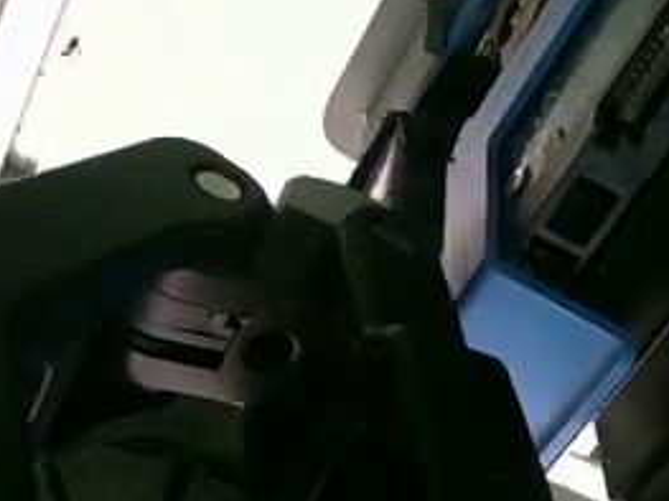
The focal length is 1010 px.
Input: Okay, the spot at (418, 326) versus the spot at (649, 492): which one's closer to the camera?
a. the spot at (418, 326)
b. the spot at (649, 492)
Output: a. the spot at (418, 326)
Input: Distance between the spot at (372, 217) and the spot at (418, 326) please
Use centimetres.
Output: 2.3 centimetres
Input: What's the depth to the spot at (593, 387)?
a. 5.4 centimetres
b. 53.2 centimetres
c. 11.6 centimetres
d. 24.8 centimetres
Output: c. 11.6 centimetres
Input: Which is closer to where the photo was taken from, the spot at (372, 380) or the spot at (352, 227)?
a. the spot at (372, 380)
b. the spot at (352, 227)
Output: a. the spot at (372, 380)
